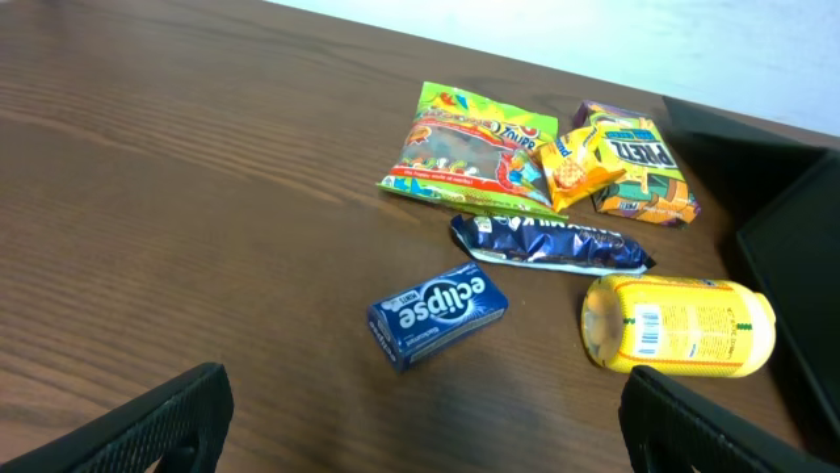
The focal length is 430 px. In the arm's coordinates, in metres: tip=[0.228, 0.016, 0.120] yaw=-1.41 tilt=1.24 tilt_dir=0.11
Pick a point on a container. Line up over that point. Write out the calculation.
Container: at (684, 326)
Spot straight below the gripper: below the picture
Gap right in the picture: about 0.155 m
Gap up in the picture: about 0.084 m
Picture right, in the arm's axes = (cos(yaw), sin(yaw)) = (cos(-1.41), sin(-1.41)) = (0.160, -0.987)
Picture up, in the arm's axes = (-sin(yaw), cos(yaw)) = (0.987, 0.160)
Move = gap right * picture right + gap up * picture up = 0.155 * (0.160, -0.987) + 0.084 * (0.987, 0.160) = (0.108, -0.140) m
New position = tip + move = (0.228, 0.016) + (0.108, -0.140) = (0.336, -0.124) m
Distance to move = sqrt(0.108^2 + (-0.140)^2) = 0.177 m
Lined up before moving (within 0.02 m)? 0.177 >= 0.02, so no
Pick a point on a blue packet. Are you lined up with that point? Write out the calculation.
Blue packet: at (439, 310)
Spot straight below the gripper: below the picture
Gap right in the picture: about 0.027 m
Gap up in the picture: about 0.101 m
Picture right, in the arm's axes = (cos(yaw), sin(yaw)) = (cos(-1.41), sin(-1.41)) = (0.160, -0.987)
Picture up, in the arm's axes = (-sin(yaw), cos(yaw)) = (0.987, 0.160)
Move = gap right * picture right + gap up * picture up = 0.027 * (0.160, -0.987) + 0.101 * (0.987, 0.160) = (0.104, -0.010) m
New position = tip + move = (0.228, 0.016) + (0.104, -0.010) = (0.332, 0.006) m
Distance to move = sqrt(0.104^2 + (-0.010)^2) = 0.104 m
Lined up (within 0.02 m)? 0.104 >= 0.02, so no
